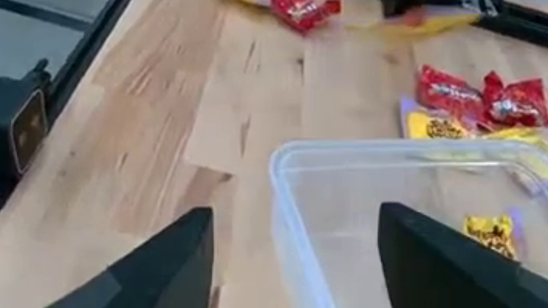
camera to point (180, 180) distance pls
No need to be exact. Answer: The depth is 0.35 metres.
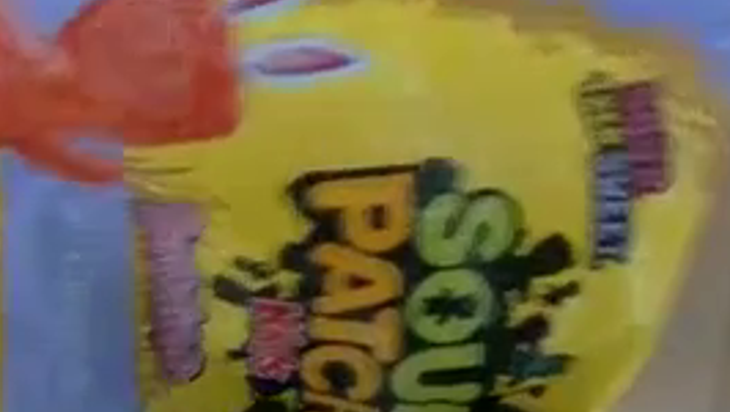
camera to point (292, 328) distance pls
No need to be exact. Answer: The depth is 0.09 metres.
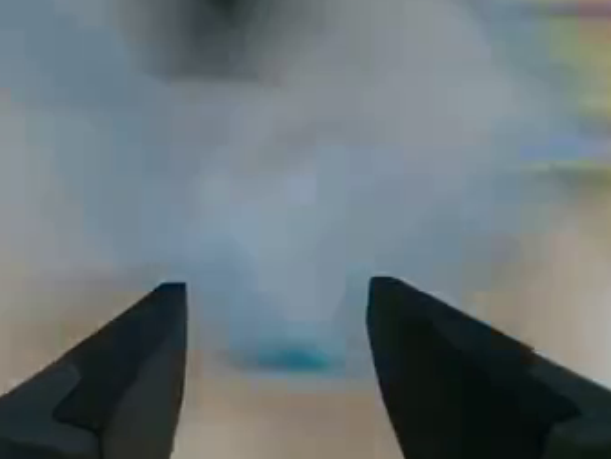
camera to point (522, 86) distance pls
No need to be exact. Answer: The depth is 0.34 metres.
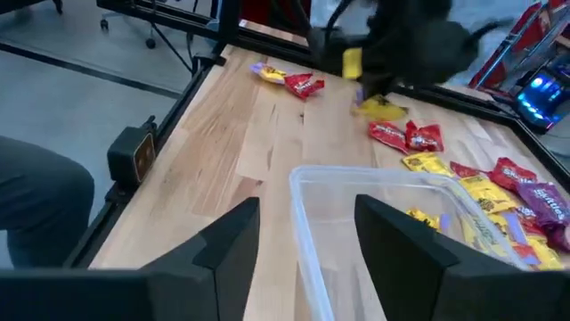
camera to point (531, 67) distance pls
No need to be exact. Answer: The depth is 2.44 metres.
